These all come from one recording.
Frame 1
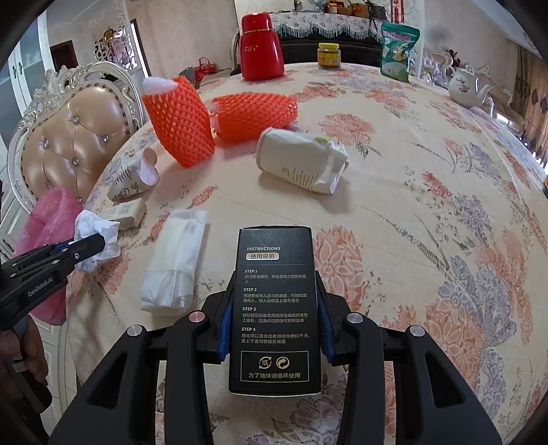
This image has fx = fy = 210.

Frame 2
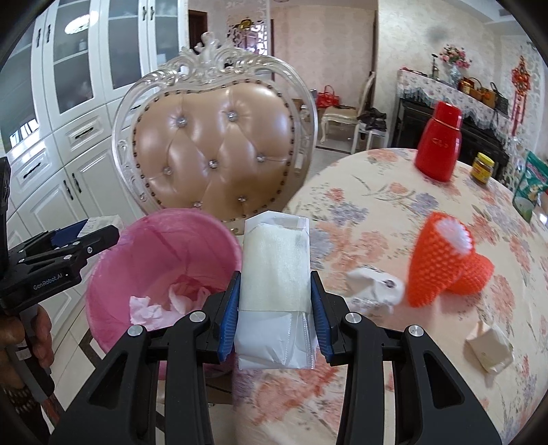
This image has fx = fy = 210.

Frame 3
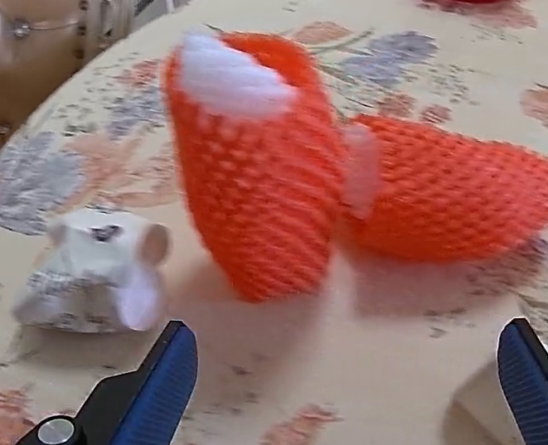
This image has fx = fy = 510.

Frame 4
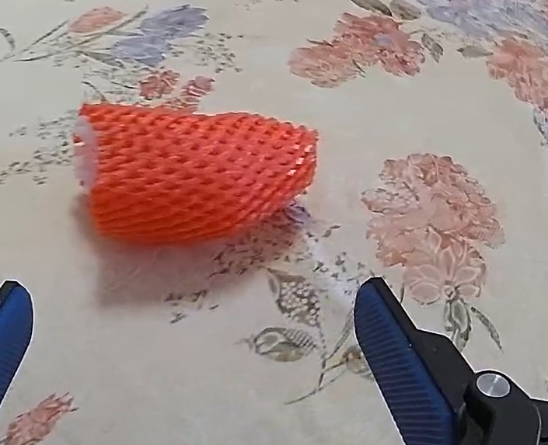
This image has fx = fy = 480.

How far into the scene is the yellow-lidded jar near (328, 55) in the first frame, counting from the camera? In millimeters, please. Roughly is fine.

about 563 millimeters

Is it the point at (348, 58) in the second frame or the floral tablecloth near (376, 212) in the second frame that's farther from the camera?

the point at (348, 58) in the second frame

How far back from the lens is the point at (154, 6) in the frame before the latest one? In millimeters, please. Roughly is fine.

about 2722 millimeters

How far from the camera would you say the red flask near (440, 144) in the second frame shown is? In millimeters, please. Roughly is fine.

about 429 millimeters

